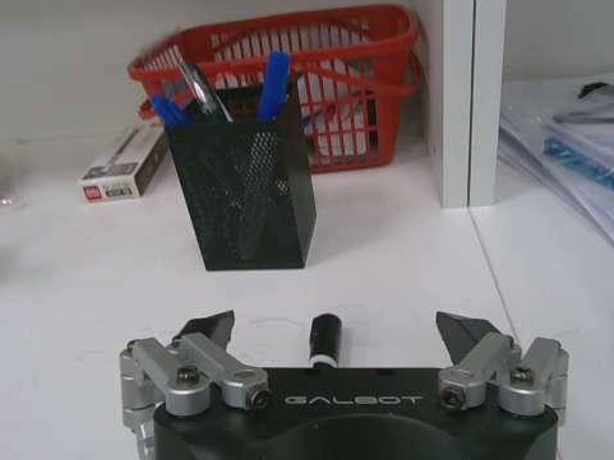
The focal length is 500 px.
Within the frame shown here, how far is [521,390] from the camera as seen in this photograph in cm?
12.4

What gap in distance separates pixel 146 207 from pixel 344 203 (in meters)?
0.173

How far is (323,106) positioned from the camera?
399 millimetres

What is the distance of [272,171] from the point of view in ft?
0.956

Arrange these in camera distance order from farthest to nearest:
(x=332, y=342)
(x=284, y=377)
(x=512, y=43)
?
(x=512, y=43) → (x=332, y=342) → (x=284, y=377)

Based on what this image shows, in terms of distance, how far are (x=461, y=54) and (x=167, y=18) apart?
0.351m

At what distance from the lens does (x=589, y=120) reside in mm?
357

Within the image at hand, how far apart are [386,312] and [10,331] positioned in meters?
0.235

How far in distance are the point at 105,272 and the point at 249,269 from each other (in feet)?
0.356

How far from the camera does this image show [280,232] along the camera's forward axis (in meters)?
0.316

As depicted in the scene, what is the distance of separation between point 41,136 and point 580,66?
2.076 feet

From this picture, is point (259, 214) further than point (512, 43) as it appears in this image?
No

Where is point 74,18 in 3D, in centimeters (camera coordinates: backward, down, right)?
(-53.5, -23.1, -25.3)

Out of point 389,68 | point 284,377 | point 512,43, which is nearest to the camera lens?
point 284,377

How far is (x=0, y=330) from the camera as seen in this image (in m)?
0.320

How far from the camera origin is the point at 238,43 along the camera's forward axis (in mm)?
526

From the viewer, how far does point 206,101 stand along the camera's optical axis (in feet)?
1.061

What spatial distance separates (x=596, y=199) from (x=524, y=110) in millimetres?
134

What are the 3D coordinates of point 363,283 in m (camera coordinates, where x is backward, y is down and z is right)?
(-0.313, 0.033, 0.035)

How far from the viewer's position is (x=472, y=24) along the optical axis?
29.5cm

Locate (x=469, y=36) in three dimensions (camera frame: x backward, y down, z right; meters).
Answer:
(-0.299, -0.119, 0.099)

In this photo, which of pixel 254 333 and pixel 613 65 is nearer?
pixel 254 333

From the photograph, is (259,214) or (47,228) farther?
(47,228)
